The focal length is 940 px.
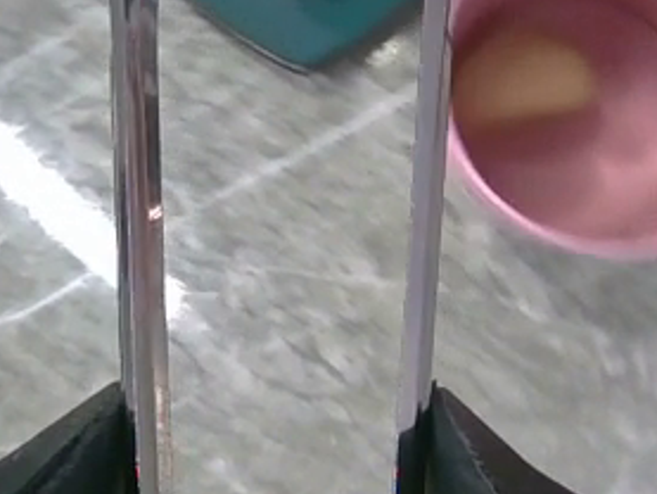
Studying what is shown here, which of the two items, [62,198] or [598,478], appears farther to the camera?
[62,198]

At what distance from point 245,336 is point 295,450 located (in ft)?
0.191

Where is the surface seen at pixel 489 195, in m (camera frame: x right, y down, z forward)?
(0.046, -0.014, 0.267)

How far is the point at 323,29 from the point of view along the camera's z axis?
15.96 inches

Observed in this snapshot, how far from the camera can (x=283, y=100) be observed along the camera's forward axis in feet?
1.410

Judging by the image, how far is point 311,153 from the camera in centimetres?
42.9

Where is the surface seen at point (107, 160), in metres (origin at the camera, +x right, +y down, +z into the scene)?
(-0.105, -0.041, 0.443)

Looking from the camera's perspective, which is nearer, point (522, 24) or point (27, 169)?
point (522, 24)

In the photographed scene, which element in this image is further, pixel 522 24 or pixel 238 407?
pixel 238 407

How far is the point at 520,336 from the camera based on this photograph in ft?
1.371

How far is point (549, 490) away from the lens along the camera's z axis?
0.321ft

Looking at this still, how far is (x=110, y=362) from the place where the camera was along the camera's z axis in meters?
0.447

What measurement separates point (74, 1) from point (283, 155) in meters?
0.125

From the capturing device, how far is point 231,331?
43.7 centimetres

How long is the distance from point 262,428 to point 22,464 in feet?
1.107

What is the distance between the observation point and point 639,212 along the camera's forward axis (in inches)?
15.90

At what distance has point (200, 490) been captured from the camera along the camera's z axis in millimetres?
442

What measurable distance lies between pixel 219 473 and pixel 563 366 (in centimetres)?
16.8

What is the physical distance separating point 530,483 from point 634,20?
0.339m

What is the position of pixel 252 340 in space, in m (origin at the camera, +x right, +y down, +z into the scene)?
(-0.036, 0.044, 0.436)

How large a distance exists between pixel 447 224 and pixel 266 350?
3.99 inches
